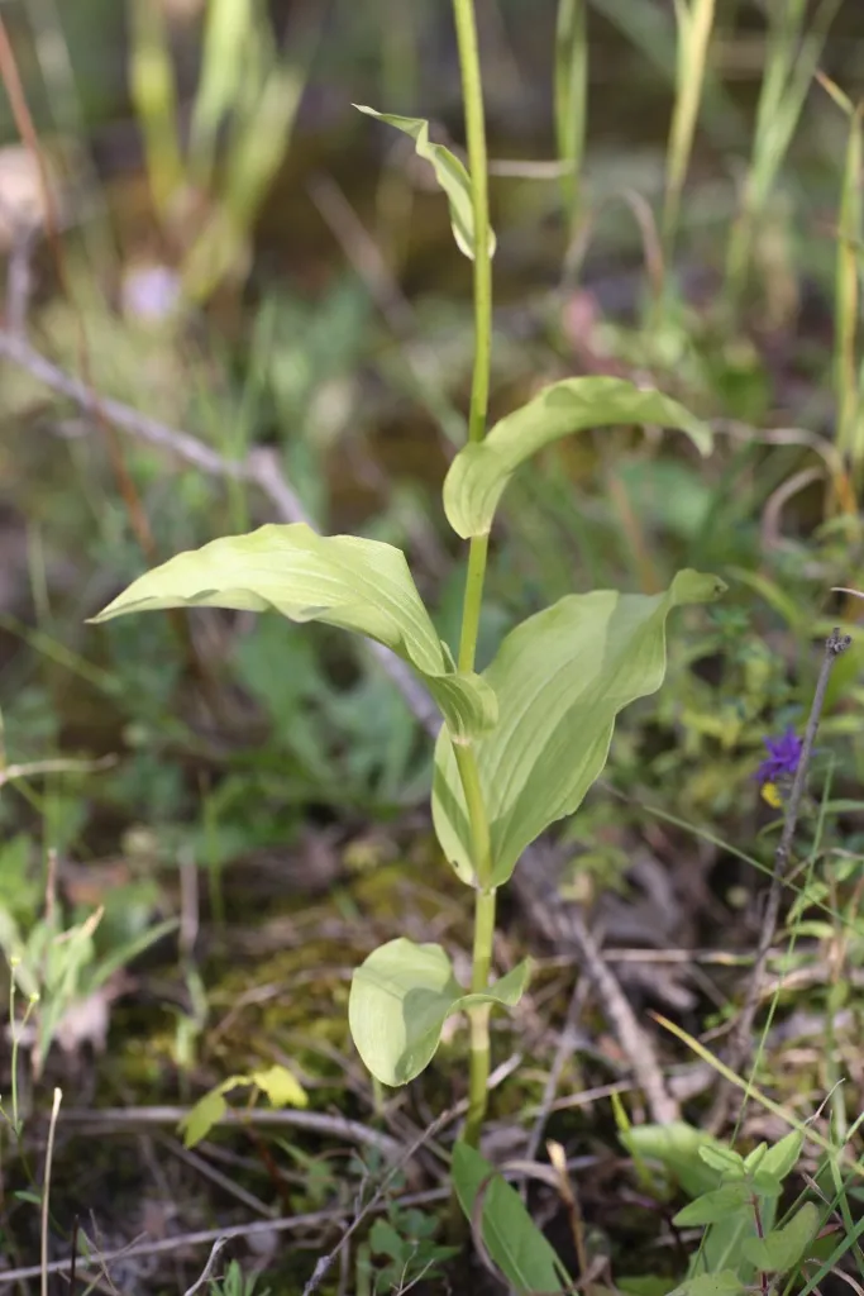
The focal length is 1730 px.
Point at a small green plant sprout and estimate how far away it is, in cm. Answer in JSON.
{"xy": [257, 1086], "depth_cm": 41.8}
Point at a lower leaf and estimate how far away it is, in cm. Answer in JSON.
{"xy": [413, 1006], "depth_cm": 38.5}
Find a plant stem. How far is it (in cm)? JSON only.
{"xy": [481, 1018], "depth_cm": 39.7}
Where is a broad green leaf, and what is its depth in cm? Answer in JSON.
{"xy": [320, 596], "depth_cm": 35.9}
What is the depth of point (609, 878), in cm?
46.9
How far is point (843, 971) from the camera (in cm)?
42.8
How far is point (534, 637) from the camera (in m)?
0.40
